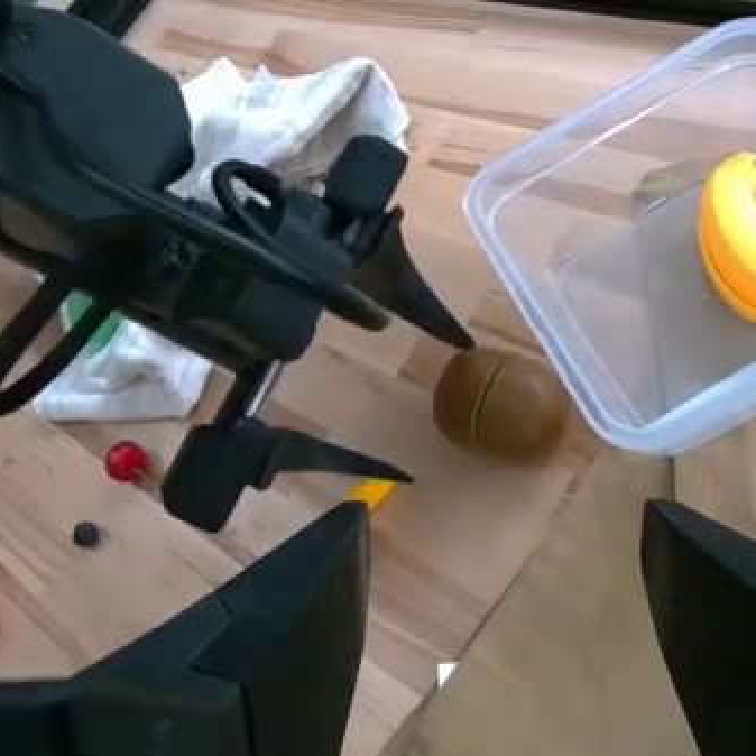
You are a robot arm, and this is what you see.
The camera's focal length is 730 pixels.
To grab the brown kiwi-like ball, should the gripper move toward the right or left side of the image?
right
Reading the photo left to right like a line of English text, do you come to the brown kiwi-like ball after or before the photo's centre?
after
